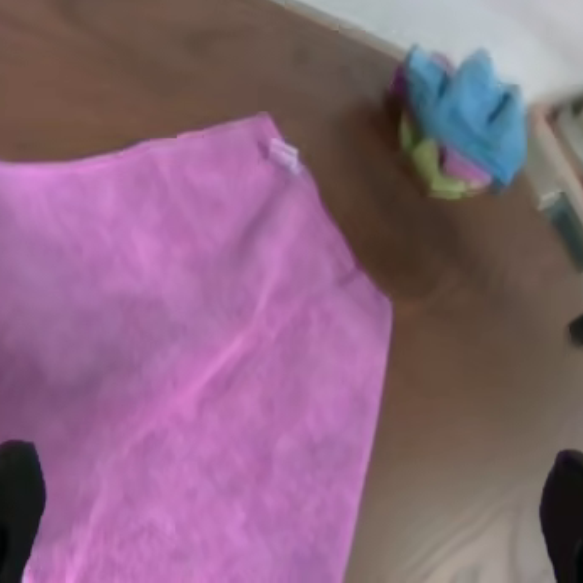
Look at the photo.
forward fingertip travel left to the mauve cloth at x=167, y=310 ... 7 inches.
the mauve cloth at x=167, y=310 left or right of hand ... Left.
